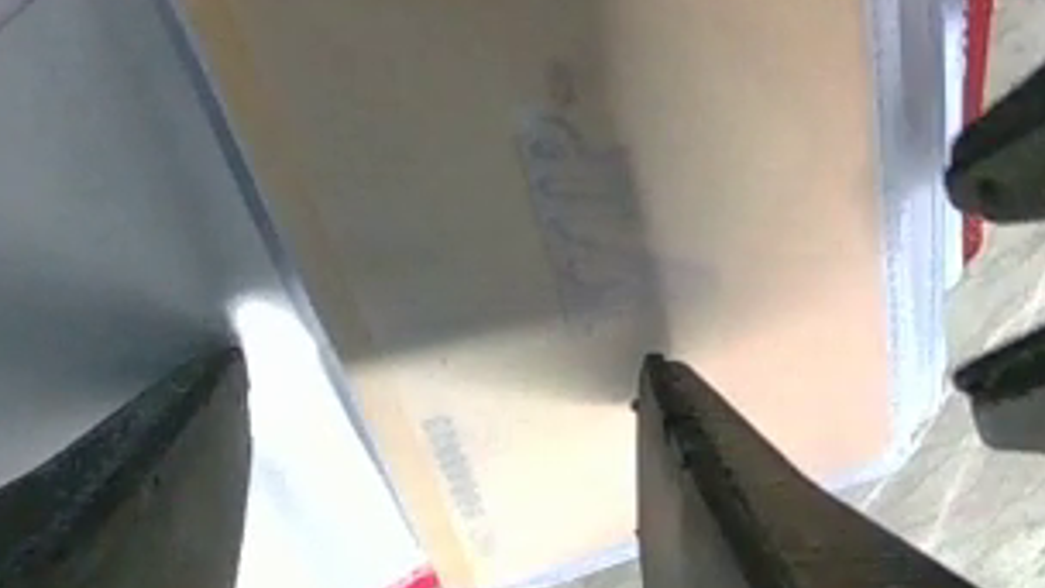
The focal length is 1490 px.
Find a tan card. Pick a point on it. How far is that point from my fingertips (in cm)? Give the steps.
Where the fingertips would meet: at (437, 383), depth ≈ 14.9 cm
Tan card: at (548, 80), depth ≈ 12.7 cm
Ahead = object depth - fingertip depth = 12.7 - 14.9 = -2.2 cm
Right of the fingertips ≈ 1.0 cm
Down from the fingertips ≈ -2.8 cm
Straight-line distance = sqrt(ahead^2 + right^2 + down^2) = sqrt((-2.2)^2 + 1.0^2 + (-2.8)^2) = 3.7 cm
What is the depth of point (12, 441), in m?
0.136
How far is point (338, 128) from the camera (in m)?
0.125
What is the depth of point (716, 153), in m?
0.137
